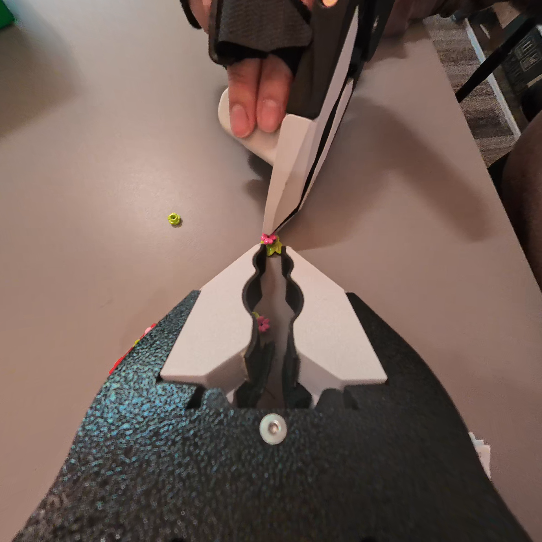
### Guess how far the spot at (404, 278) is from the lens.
I'd estimate 16.4 cm.

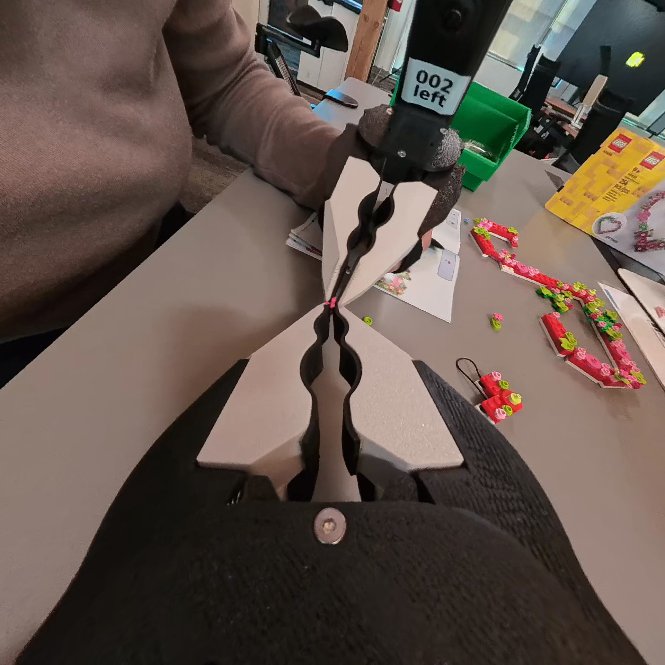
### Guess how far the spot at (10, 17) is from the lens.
I'd estimate 12.7 cm.

